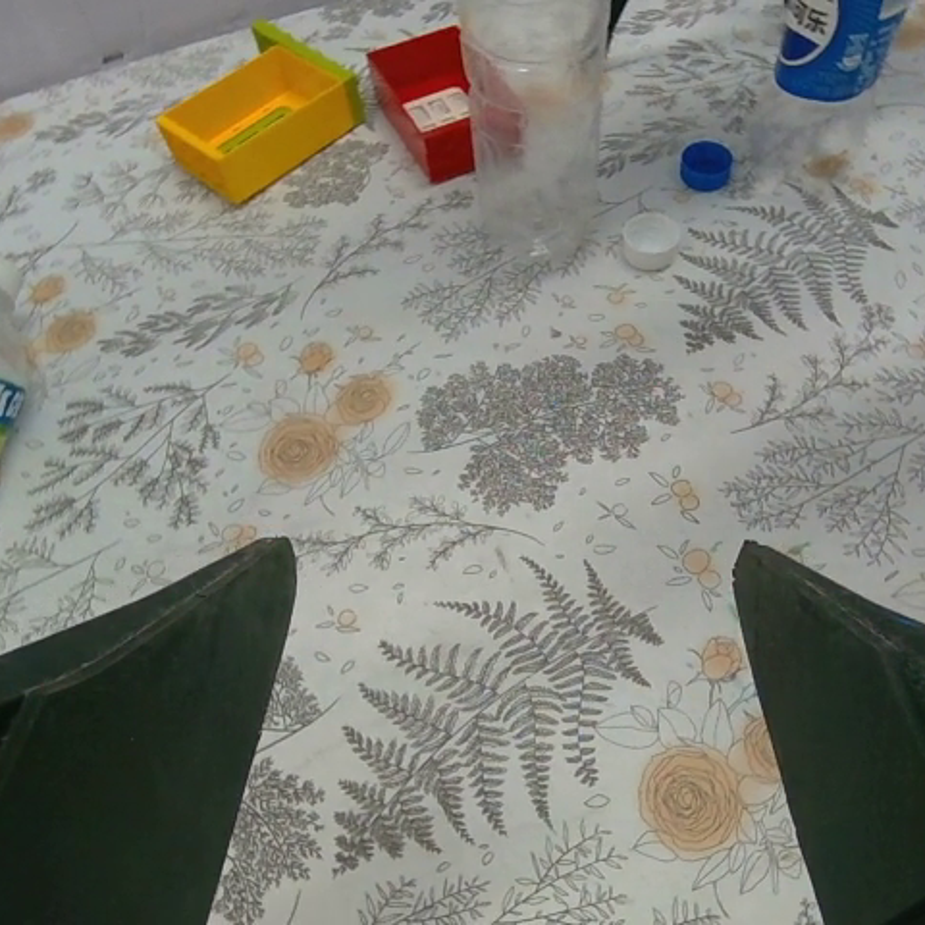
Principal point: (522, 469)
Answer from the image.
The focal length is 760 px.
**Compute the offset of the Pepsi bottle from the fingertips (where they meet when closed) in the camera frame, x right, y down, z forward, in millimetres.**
(151, -225, 207)

